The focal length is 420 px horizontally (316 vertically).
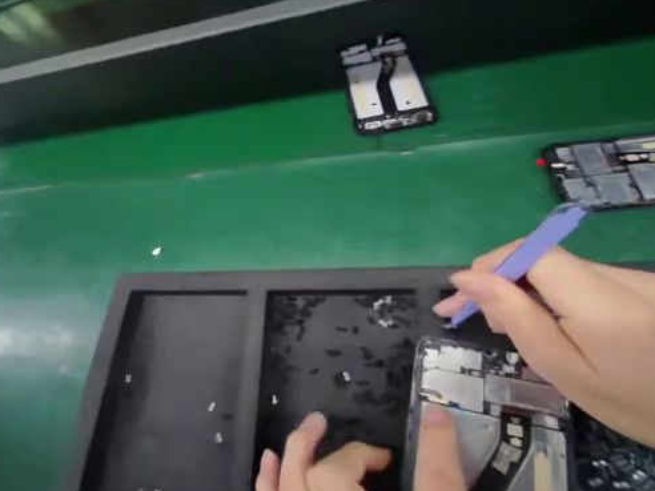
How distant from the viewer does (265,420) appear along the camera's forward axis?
0.302 m

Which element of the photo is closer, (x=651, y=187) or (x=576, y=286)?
(x=576, y=286)

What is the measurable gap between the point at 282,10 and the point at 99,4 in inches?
69.22

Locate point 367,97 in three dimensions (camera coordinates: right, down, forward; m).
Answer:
(0.037, -0.198, 0.418)

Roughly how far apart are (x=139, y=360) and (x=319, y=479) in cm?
18.4

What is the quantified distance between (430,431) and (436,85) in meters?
0.373

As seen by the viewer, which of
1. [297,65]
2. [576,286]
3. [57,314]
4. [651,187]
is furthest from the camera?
[297,65]

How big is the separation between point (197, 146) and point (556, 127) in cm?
33.2

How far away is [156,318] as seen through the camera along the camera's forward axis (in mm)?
345

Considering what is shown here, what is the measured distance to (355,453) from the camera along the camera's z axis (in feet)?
0.785

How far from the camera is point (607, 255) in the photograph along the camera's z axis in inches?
12.49

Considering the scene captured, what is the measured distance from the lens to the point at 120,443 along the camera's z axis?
310 millimetres

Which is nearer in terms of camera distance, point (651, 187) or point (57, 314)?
point (651, 187)

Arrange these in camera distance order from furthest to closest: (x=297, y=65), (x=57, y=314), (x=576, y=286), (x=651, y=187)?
(x=297, y=65) > (x=57, y=314) > (x=651, y=187) > (x=576, y=286)

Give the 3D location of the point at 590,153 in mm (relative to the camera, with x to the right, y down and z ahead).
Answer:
(192, -95, 348)

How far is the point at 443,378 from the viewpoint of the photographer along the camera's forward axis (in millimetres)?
271

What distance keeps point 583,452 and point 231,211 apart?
0.310m

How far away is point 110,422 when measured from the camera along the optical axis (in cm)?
31.7

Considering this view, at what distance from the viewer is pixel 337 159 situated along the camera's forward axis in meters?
0.391

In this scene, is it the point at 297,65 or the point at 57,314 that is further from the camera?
the point at 297,65

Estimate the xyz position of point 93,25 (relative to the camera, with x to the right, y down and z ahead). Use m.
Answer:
(-1.135, -1.413, 1.739)

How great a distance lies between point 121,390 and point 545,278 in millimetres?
309

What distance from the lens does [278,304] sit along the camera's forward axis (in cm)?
32.8
